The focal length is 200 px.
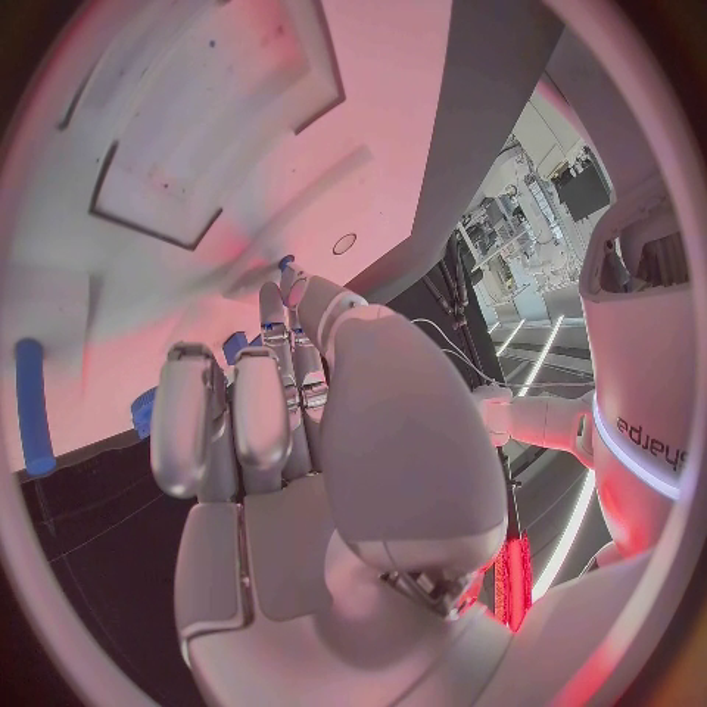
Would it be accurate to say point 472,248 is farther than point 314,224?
Yes

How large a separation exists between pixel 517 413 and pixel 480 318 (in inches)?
44.66

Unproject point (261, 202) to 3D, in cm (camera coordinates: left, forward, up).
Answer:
(3.9, 7.6, 5.4)

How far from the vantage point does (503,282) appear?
2896mm

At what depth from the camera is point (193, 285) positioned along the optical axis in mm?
89

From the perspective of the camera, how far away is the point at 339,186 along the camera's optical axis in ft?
0.319

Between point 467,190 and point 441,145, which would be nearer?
point 441,145

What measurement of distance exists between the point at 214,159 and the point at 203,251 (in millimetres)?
51

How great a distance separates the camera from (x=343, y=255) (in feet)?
0.568

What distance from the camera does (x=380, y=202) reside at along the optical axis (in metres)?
0.134

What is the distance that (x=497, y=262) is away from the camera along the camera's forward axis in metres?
2.868

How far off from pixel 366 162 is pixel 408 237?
0.559ft

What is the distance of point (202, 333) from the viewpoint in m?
0.128

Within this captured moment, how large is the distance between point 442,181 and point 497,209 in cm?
365.9

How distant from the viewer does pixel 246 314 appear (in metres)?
0.150

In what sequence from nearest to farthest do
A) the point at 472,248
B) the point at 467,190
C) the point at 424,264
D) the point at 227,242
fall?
the point at 227,242
the point at 467,190
the point at 424,264
the point at 472,248

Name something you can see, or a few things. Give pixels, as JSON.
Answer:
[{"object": "blue peg", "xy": [30, 407]}]

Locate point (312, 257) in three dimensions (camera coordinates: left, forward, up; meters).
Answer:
(0.025, 0.142, 0.058)
